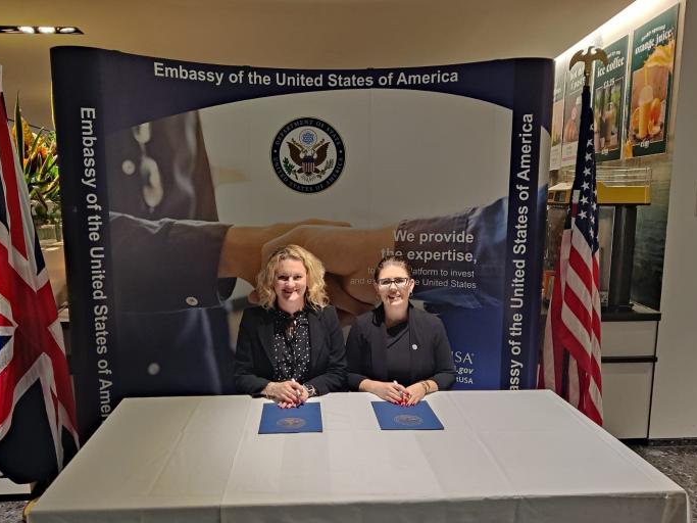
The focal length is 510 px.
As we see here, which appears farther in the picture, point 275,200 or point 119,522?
point 275,200

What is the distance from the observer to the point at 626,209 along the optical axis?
3162mm

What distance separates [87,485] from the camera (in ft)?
5.17

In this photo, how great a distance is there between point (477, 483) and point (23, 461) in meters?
1.79

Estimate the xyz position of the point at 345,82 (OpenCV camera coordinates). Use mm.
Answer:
(-14, -760, 2180)

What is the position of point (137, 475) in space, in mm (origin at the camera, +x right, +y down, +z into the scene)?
(-676, 683, 1622)

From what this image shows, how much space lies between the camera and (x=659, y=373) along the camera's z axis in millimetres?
3373

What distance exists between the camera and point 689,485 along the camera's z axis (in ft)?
9.73

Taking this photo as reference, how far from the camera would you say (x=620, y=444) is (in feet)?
6.14

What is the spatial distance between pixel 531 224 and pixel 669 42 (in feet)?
6.32

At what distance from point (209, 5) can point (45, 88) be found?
14.1 ft

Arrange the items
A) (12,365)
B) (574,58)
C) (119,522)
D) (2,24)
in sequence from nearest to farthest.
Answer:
(119,522) < (12,365) < (574,58) < (2,24)

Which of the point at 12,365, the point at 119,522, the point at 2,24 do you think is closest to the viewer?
the point at 119,522

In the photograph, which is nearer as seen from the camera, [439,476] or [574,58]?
[439,476]

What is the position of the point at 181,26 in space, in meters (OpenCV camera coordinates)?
(-1.23, -1.72, 3.72)

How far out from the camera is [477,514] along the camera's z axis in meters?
1.57

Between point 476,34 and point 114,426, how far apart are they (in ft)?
12.1

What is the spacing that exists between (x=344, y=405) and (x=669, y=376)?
8.02ft

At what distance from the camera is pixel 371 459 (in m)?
1.73

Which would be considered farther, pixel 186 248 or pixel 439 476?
pixel 186 248

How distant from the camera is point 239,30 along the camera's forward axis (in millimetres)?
3839

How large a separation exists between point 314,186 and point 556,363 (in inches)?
57.8

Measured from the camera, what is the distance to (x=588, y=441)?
6.18 ft
